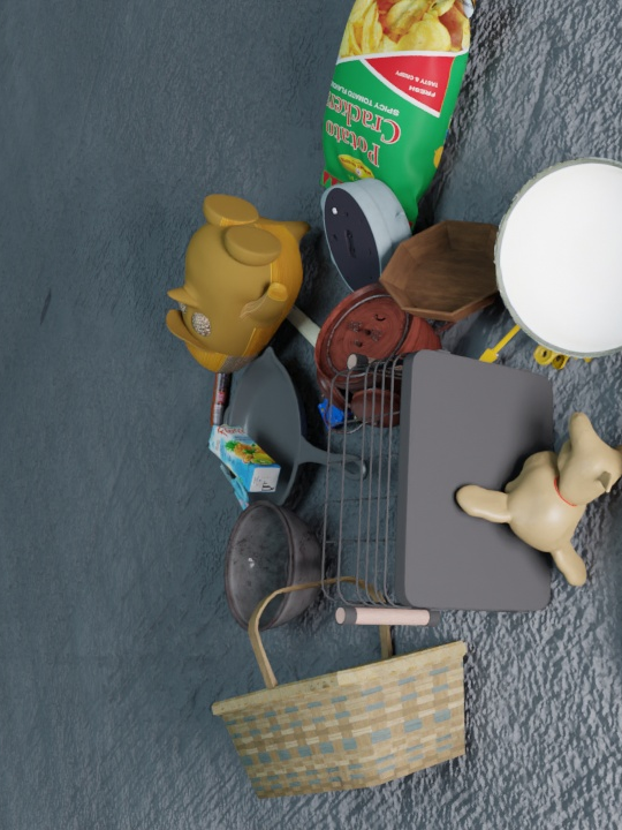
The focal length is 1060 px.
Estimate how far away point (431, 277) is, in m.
0.99
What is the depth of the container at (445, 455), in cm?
92.0
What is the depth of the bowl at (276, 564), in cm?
118.6
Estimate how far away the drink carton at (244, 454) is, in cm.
125.0
